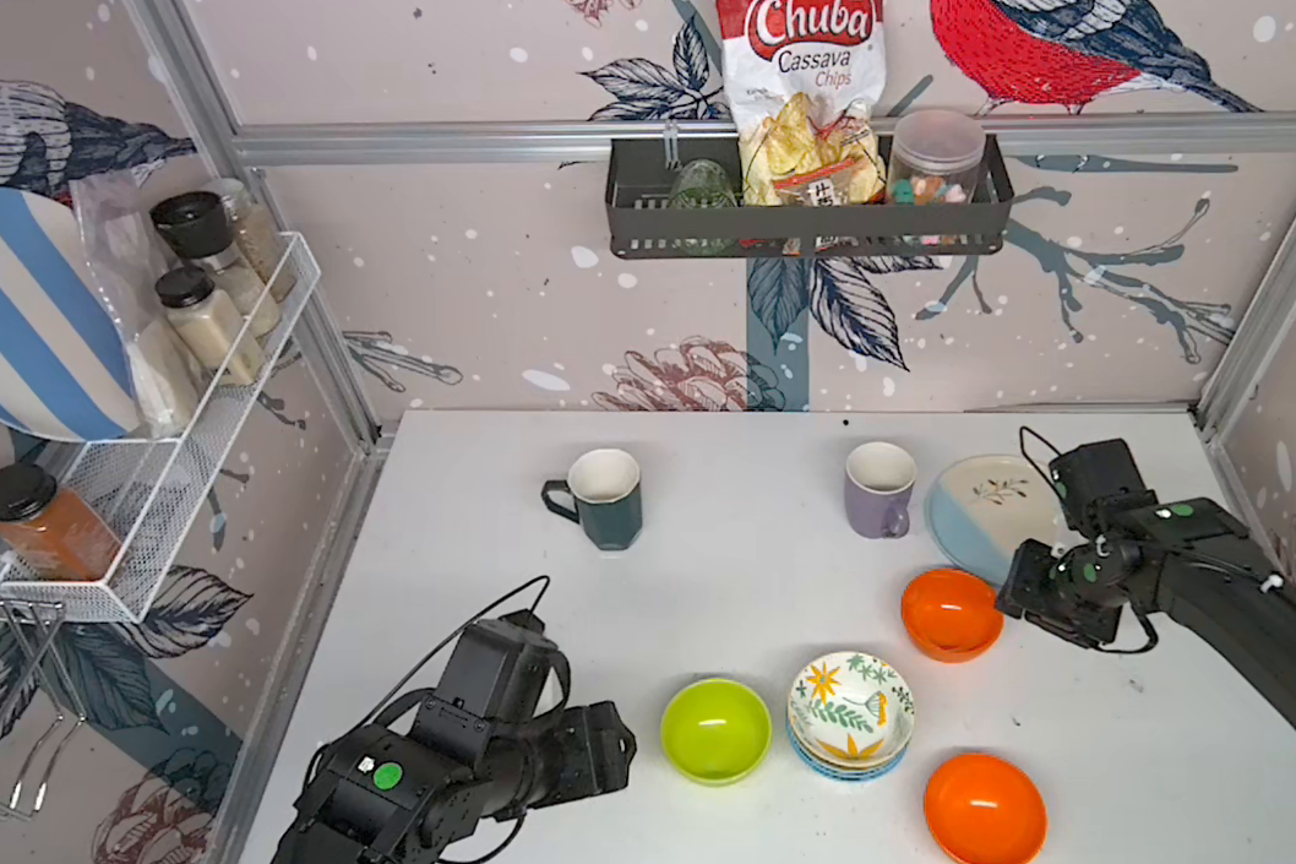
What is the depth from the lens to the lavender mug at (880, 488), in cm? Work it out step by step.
Opposite edges: (880, 439), (880, 537)
Real size ≈ 11.8 cm
Apparent size = 537 - 439 = 98 px
Focal length ≈ 890 px
Distance = focal length * real size / apparent size = 890 * 11.8 / 98 = 107.2 cm
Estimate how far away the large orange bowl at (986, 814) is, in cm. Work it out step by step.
Opposite edges: (926, 814), (1047, 814)
Real size ≈ 11.2 cm
Apparent size = 1047 - 926 = 121 px
Distance = focal length * real size / apparent size = 890 * 11.2 / 121 = 82.4 cm
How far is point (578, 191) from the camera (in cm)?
101.7
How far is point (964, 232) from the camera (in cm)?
90.3
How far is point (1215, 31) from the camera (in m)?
0.898
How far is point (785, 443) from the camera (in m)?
1.253
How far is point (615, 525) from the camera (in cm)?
105.3
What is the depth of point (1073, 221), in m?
1.076
